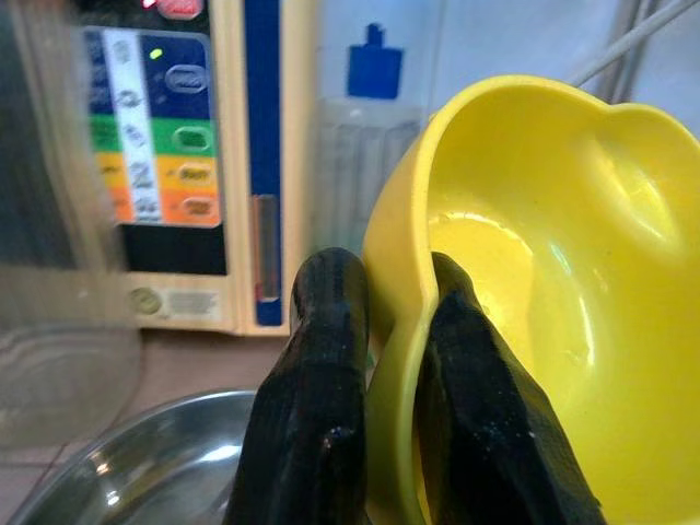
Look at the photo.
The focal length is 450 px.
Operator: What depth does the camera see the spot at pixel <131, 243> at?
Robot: Roughly 25.8 centimetres
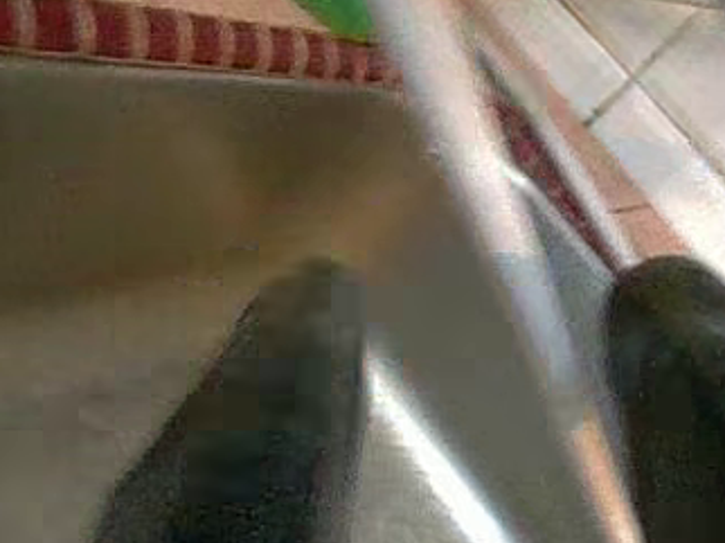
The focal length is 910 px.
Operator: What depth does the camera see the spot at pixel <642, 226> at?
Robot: Roughly 45.2 centimetres
